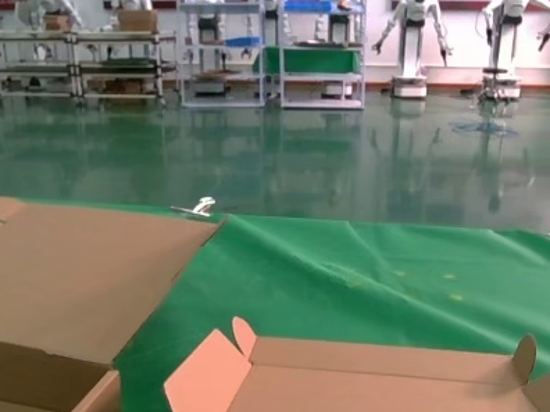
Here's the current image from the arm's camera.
Out of the spot at pixel column 247, row 221 and the spot at pixel column 124, row 20, which is closer in? -> spot at pixel column 247, row 221
Identify the one closer to the camera: the spot at pixel column 20, row 118 or the spot at pixel column 474, row 243. -> spot at pixel column 474, row 243
The spot at pixel column 131, row 368 is it farther from camera than the spot at pixel column 443, row 0? -> nope
I want to know how far the spot at pixel column 252, row 404 is from the camera. I need it in mm. Digits only. -> 407
How far does the spot at pixel column 20, row 118 sit from the spot at pixel column 443, row 0? I need it in mm. Digits only. -> 4060
dist the spot at pixel column 131, row 368 to the spot at pixel column 252, row 404? I need it in mm. Digits only. -> 133
How distant is the spot at pixel column 124, row 20 from the spot at pixel column 474, row 243? I need it in mm. Digits only. -> 5065
